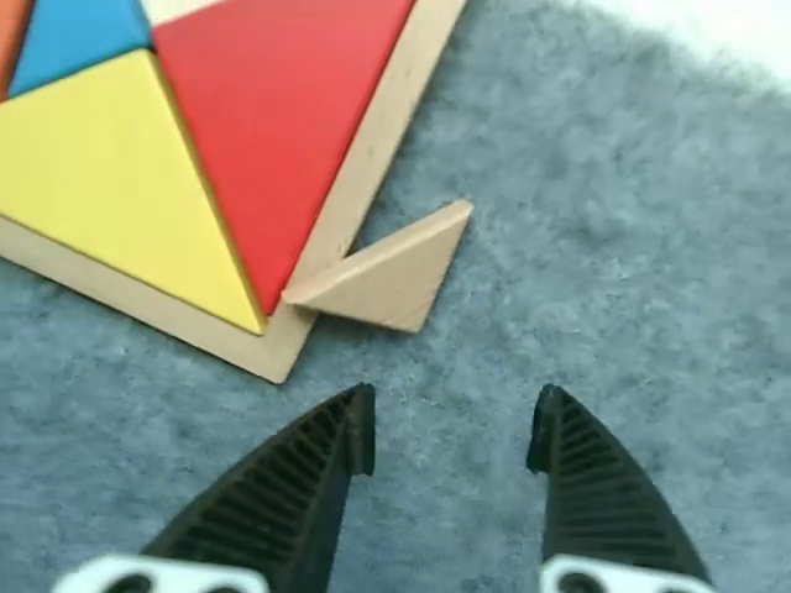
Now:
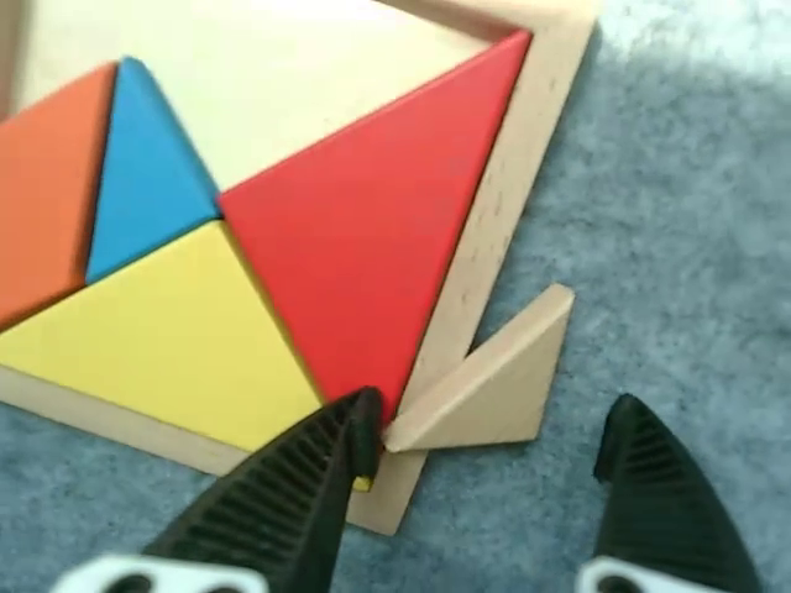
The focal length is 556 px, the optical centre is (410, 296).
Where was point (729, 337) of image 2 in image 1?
[545, 231]
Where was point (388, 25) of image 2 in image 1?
out of view
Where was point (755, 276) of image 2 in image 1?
[574, 181]
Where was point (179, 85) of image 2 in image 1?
out of view
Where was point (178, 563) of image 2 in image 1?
on the gripper
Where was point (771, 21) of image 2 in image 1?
out of view
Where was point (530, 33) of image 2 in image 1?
out of view
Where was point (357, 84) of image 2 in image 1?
out of view
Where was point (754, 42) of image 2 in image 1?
out of view
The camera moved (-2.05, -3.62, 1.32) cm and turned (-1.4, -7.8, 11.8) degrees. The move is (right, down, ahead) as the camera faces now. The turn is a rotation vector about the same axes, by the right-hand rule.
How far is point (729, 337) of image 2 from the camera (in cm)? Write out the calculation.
Match in image 1: (545, 231)
Lens distortion: small
With the camera's turn undone = (545, 231) rotated by (1.4, 7.8, -11.8) degrees = (610, 179)
Parallax in y = 179 − 337 = -158 px
Pixels from centre = 179 − 296 = -117 px
Depth = (focal length × move down − pixels from centre × move ahead) / parallax = (556 × (-3.62) − (-117) × 1.32) / (-158) = (-2012.72 − (-154.44)) / (-158) = -1858.28 / (-158) = 11.8 cm
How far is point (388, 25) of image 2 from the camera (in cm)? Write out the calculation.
Match in image 1: out of view, so can't triangulate
Estimated depth ≈ 10.8 cm
